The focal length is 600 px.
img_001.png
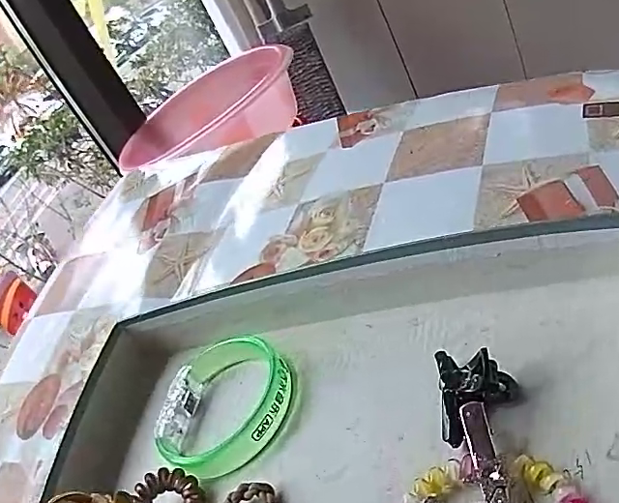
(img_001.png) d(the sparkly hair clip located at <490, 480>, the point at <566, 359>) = 65 millimeters
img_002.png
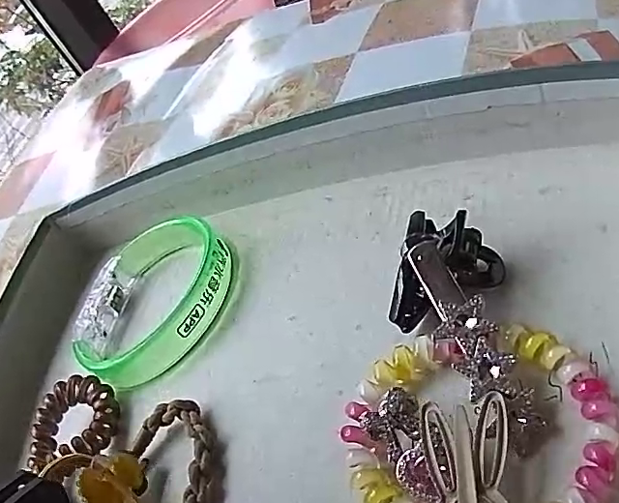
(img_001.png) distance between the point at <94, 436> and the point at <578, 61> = 1384 millimeters
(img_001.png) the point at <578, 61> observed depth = 1317 millimeters
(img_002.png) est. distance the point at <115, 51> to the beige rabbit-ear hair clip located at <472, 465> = 1208 millimeters
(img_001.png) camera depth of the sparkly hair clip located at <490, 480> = 180 millimeters
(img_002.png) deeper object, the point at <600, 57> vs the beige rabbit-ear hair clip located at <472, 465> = The point at <600, 57>
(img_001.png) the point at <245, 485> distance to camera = 233 millimeters
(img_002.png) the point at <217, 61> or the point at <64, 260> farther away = The point at <217, 61>
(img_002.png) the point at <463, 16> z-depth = 304 millimeters
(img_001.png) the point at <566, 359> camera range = 216 millimeters
